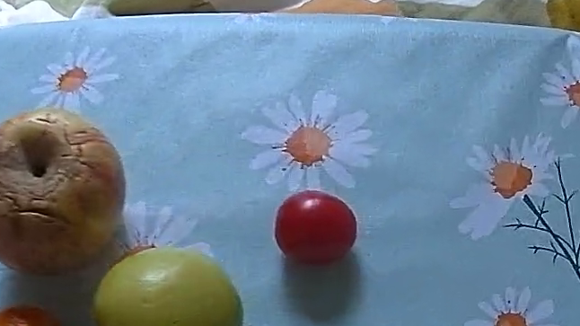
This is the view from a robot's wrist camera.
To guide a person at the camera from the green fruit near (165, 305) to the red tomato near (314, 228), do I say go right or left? Right
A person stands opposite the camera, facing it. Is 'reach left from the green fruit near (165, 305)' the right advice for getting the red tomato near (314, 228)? Yes
